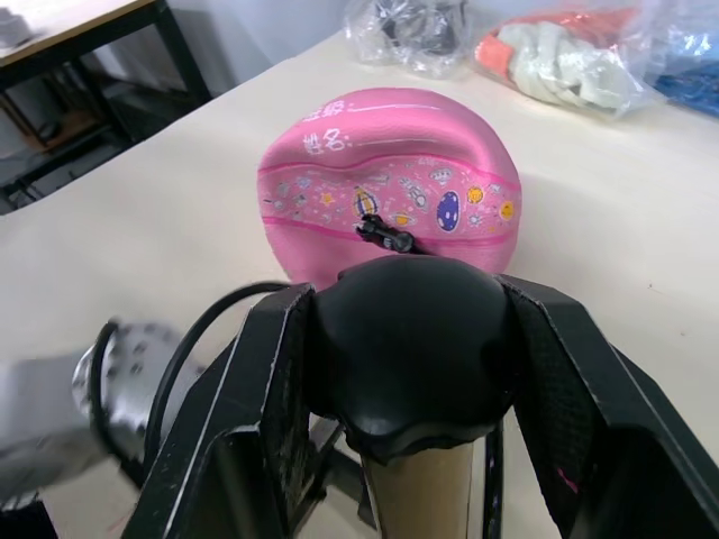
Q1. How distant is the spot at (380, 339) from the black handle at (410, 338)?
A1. distance from the black handle at (410, 338) to the spot at (380, 339) is roughly 0.5cm

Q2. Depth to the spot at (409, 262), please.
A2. Relative to the camera, the spot at (409, 262) sits at a depth of 9.2cm.

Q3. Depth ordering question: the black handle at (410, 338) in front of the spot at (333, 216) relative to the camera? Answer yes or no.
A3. Yes.

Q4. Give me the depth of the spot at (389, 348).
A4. As far as I can tell, the spot at (389, 348) is 7.5cm from the camera.

